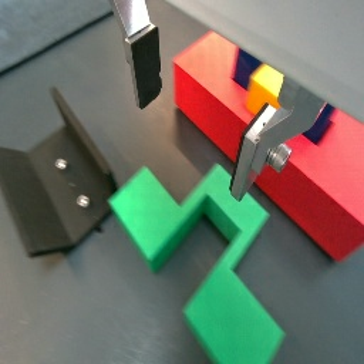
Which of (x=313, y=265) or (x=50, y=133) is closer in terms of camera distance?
(x=313, y=265)

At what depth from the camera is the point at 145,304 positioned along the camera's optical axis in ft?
0.65

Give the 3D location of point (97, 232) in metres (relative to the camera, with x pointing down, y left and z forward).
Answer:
(0.039, 0.084, 0.229)

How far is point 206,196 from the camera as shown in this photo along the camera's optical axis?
216 mm

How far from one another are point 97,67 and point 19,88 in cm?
11.5

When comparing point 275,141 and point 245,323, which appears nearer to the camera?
point 275,141

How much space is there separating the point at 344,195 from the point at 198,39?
0.29 meters

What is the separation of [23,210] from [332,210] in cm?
27.5

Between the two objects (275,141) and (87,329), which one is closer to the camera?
(275,141)

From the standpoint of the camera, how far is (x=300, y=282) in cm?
20.6

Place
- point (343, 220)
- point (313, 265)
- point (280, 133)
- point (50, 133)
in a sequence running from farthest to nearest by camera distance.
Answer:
point (50, 133)
point (313, 265)
point (343, 220)
point (280, 133)

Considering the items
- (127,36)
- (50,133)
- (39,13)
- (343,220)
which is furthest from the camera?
(39,13)

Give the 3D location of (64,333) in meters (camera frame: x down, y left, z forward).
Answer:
(0.099, 0.098, 0.190)

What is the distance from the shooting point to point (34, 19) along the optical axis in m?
0.35

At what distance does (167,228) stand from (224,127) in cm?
10.9

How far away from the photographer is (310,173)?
0.628ft

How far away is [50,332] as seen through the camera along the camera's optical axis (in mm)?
191

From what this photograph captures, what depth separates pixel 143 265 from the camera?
0.21 meters

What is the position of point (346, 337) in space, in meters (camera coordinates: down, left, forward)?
(0.099, -0.143, 0.187)

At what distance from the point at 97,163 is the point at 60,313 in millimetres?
106

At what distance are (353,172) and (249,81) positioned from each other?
114mm

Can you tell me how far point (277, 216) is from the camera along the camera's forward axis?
0.23m

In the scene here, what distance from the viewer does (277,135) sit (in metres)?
0.10
